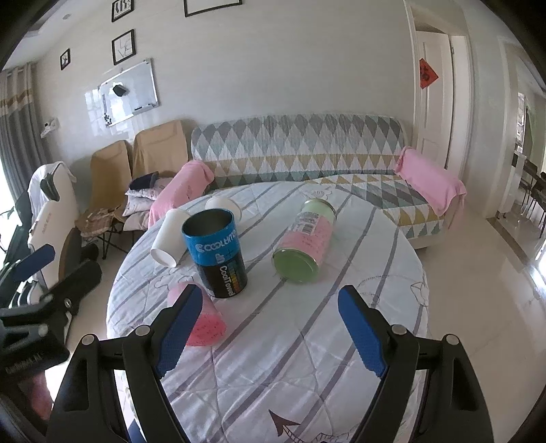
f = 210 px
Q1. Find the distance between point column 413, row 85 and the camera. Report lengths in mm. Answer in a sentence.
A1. Point column 413, row 85 sits 1117 mm from the camera.

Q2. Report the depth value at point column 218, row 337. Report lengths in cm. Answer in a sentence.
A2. Point column 218, row 337 appears at a camera distance of 22.2 cm.

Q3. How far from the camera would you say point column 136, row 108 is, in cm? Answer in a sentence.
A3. In this image, the depth of point column 136, row 108 is roughly 121.3 cm.

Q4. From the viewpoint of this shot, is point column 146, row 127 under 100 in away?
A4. Yes

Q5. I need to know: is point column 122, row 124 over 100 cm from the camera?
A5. Yes

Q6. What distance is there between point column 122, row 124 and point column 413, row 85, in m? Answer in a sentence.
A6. The distance from point column 122, row 124 to point column 413, row 85 is 2.487 m.

